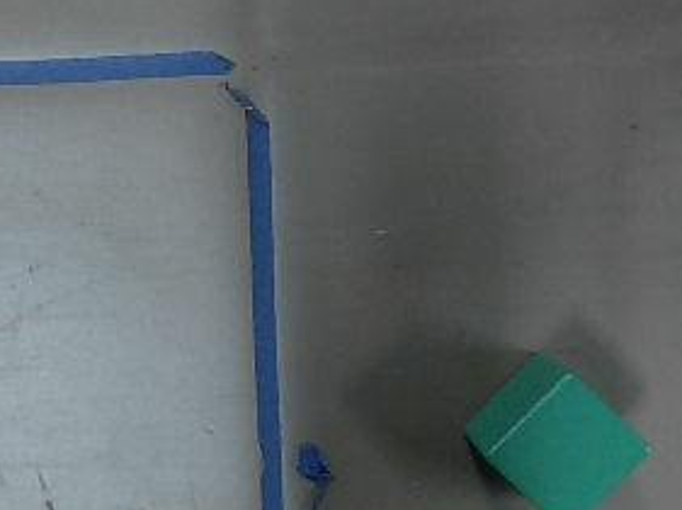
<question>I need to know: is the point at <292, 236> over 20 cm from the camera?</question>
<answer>Yes</answer>
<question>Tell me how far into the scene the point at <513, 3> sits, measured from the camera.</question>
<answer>Close to 49.3 cm.</answer>
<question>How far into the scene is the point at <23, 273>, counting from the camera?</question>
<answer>Around 48.3 cm.</answer>
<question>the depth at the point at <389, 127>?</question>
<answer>The depth is 49.3 cm.</answer>
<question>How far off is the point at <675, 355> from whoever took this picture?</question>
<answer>Estimated at 51.6 cm.</answer>
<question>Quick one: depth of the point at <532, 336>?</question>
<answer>Maybe 50.9 cm.</answer>
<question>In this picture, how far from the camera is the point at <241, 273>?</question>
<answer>The depth is 49.3 cm.</answer>
